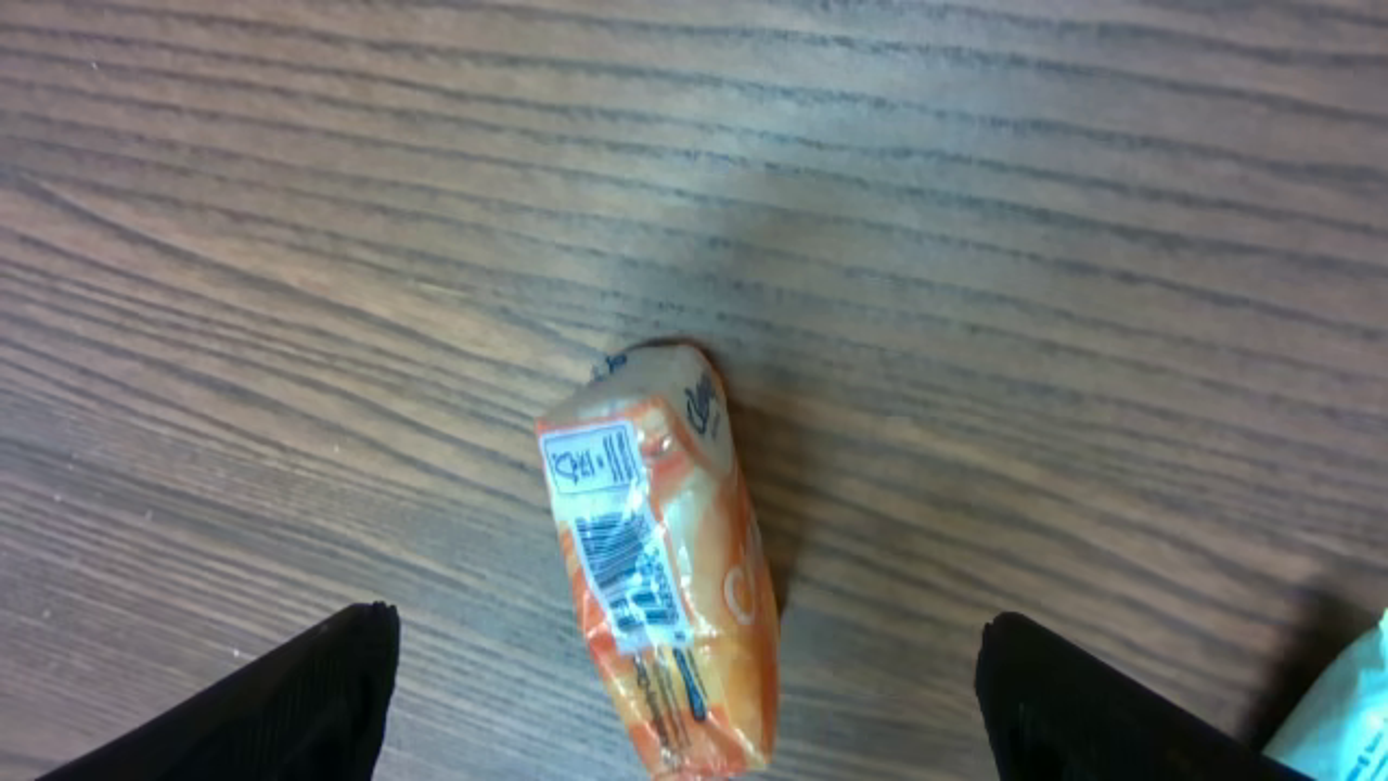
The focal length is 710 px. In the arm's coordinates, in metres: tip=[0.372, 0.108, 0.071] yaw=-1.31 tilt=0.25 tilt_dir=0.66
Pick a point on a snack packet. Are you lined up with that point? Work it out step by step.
Snack packet: pixel (643, 476)
Where the gripper would land: (702, 563)
Offset right in the picture ≈ -0.010 m
Offset up in the picture ≈ 0.015 m
Picture right, in the arm's axes = (cos(yaw), sin(yaw)) = (cos(-1.31), sin(-1.31)) = (0.258, -0.966)
Picture up, in the arm's axes = (-sin(yaw), cos(yaw)) = (0.966, 0.258)
Move = offset right × picture right + offset up × picture up = -0.010 × (0.258, -0.966) + 0.015 × (0.966, 0.258) = (0.012, 0.014) m
Target = tip + move = (0.372, 0.108) + (0.012, 0.014) = (0.384, 0.122) m
Distance to move = √(0.012² + 0.014²) = 0.018 m
Lined up (within 0.02 m)? 0.018 < 0.02, so yes
